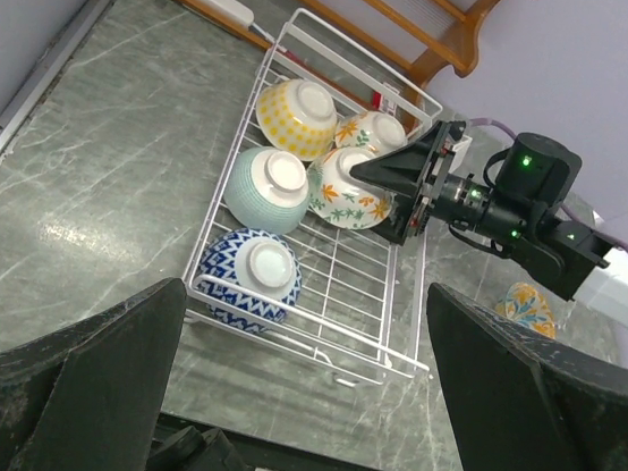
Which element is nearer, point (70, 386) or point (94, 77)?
point (70, 386)

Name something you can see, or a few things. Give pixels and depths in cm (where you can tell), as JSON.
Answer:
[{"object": "white wire dish rack", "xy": [414, 289]}, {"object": "brown wooden slatted shelf", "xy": [446, 11], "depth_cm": 75.5}, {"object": "orange-leaf floral bowl", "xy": [346, 190], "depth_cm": 54.4}]

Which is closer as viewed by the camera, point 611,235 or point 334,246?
point 334,246

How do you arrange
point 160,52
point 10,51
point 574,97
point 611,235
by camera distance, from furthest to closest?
point 611,235 → point 574,97 → point 160,52 → point 10,51

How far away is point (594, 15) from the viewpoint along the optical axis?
726 millimetres

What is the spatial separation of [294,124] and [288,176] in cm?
9.4

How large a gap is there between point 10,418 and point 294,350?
1.601ft

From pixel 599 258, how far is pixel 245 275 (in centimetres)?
35.7

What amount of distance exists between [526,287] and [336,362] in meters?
0.39

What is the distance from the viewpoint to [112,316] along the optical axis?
10.5 cm

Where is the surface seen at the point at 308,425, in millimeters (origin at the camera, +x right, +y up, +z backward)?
(-6, -219, -511)

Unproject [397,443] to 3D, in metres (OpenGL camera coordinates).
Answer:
(0.106, -0.265, -0.563)

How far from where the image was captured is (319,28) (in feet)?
2.60

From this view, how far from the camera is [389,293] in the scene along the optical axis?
0.65m

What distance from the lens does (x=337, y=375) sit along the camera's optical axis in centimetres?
55.5

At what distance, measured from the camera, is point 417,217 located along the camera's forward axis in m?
0.53

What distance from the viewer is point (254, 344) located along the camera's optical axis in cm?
51.4

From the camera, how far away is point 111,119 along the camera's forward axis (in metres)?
0.52
